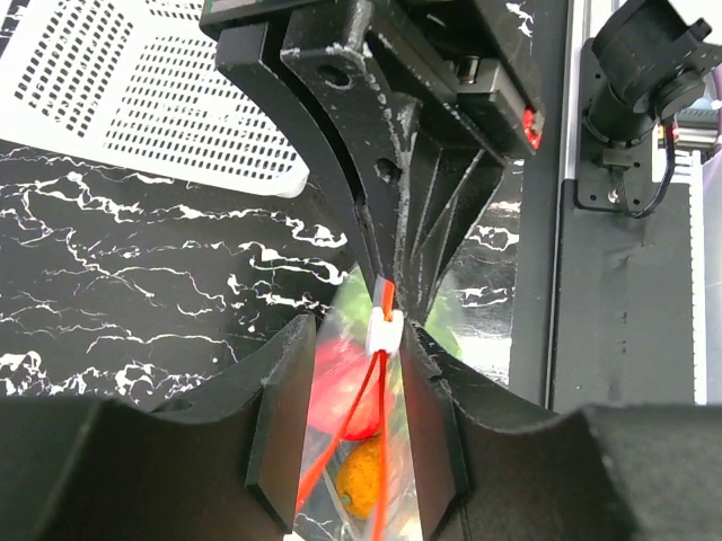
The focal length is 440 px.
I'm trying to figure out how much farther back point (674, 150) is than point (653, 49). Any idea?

around 83 millimetres

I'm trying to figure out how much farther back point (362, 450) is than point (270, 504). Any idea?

around 229 millimetres

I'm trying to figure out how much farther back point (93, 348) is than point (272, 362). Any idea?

around 367 millimetres

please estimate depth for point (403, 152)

around 119 millimetres

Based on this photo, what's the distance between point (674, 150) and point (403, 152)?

around 412 millimetres

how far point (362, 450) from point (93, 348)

around 330 millimetres

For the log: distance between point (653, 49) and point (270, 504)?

around 399 millimetres

